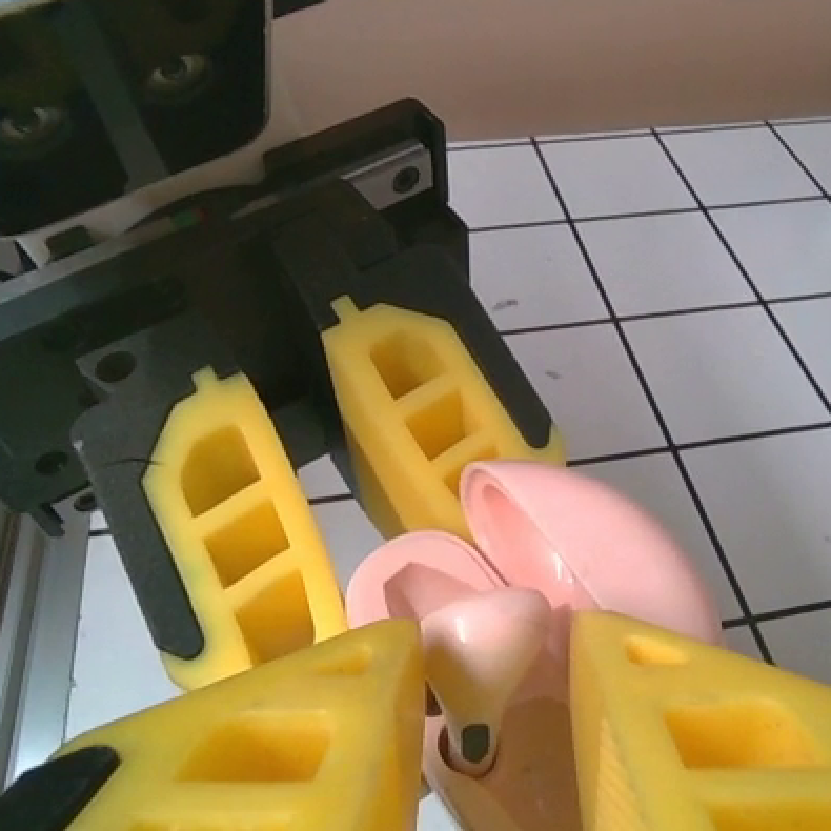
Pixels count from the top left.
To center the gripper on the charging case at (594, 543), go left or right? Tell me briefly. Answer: The charging case at (594, 543) lies to the gripper's right.
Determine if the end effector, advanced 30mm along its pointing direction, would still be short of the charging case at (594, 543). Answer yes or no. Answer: No
